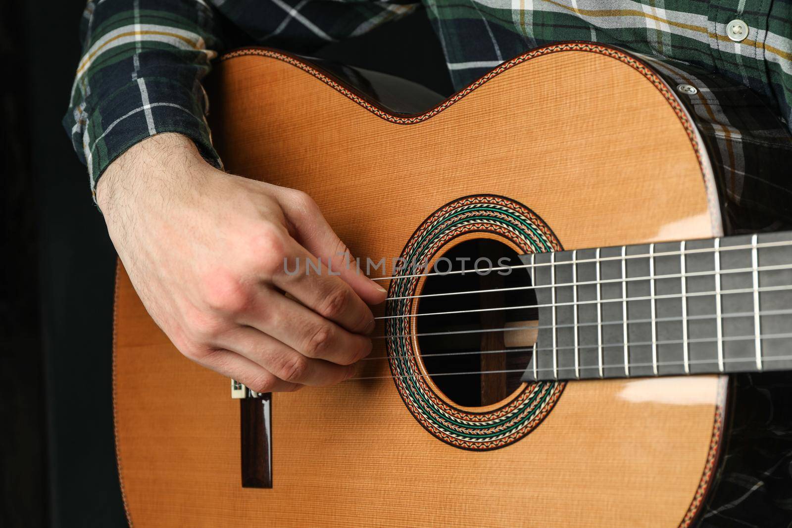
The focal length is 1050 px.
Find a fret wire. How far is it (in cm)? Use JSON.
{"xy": [718, 302], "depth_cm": 44.5}
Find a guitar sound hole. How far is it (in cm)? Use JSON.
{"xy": [477, 324], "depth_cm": 58.2}
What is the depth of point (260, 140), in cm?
62.1
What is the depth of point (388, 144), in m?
0.562
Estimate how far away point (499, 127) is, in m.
0.519
